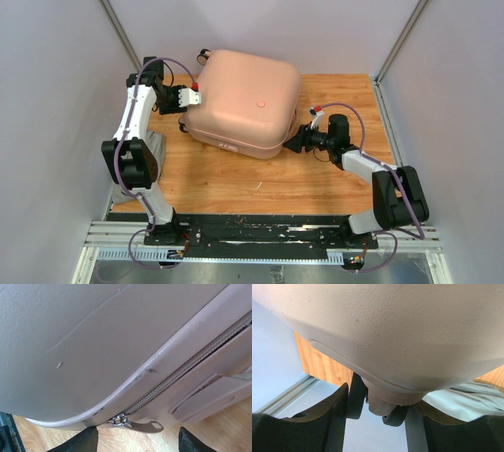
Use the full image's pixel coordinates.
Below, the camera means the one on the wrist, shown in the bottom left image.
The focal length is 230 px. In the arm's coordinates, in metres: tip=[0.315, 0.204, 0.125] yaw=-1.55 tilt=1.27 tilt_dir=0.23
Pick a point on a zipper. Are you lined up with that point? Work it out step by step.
Zipper: at (219, 342)
Going straight down, the gripper lands at: (135, 432)
Error right in the image ~ 0.064 m
Error up in the image ~ 0.032 m
Image right, in the arm's axes = (cos(yaw), sin(yaw)) = (cos(-1.55), sin(-1.55)) = (0.021, -1.000)
Image up, in the arm's axes = (-sin(yaw), cos(yaw)) = (1.000, 0.021)
Move = error right * image right + error up * image up = 0.064 * (0.021, -1.000) + 0.032 * (1.000, 0.021) = (0.033, -0.063) m
Target = tip + move = (0.315, 0.204) + (0.033, -0.063) = (0.348, 0.141) m
Distance to move = sqrt(0.033**2 + (-0.063)**2) = 0.071 m
Lined up (within 0.02 m)? 0.071 >= 0.02, so no
